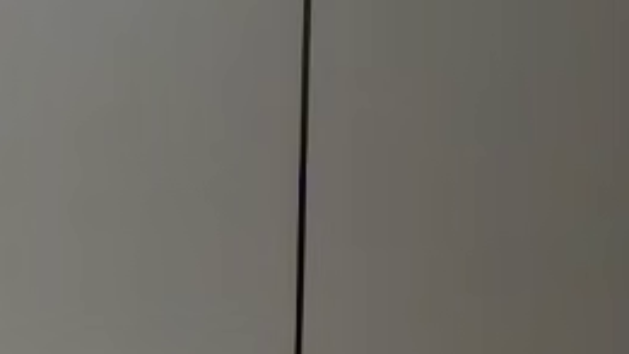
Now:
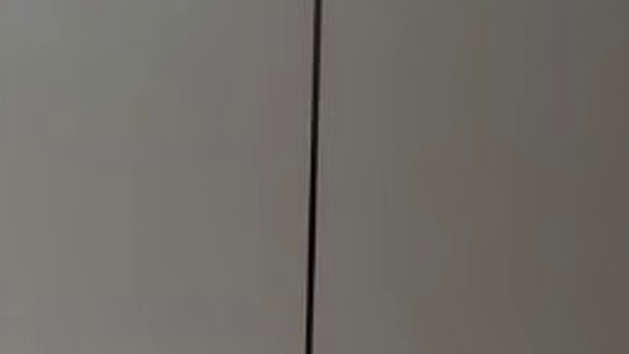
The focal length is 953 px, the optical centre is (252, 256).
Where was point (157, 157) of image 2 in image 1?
[147, 163]
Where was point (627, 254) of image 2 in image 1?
[615, 257]
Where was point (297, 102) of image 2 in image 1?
[286, 107]
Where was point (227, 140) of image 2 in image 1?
[217, 146]
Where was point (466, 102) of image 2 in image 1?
[454, 107]
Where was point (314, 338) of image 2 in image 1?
[304, 342]
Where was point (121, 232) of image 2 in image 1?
[111, 237]
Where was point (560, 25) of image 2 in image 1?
[547, 30]
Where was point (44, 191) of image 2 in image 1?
[34, 197]
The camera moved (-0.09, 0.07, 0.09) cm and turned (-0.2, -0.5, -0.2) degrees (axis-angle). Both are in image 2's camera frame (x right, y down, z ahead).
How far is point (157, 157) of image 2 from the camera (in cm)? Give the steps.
Same point in image 1: (147, 163)
Lens distortion: small
Without the rotation = (147, 163) rotated by (0.2, 0.5, 0.2) degrees = (156, 159)
Shift in y = 159 - 157 = 2 px, too small to triangulate
Depth ≈ 54.4 cm
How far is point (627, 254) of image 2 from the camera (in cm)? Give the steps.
Same point in image 1: (615, 257)
Lens distortion: small
Without the rotation = (615, 257) rotated by (0.2, 0.5, 0.2) degrees = (625, 255)
Shift in x = 625 - 627 = -2 px, too small to triangulate
Depth ≈ 54.3 cm
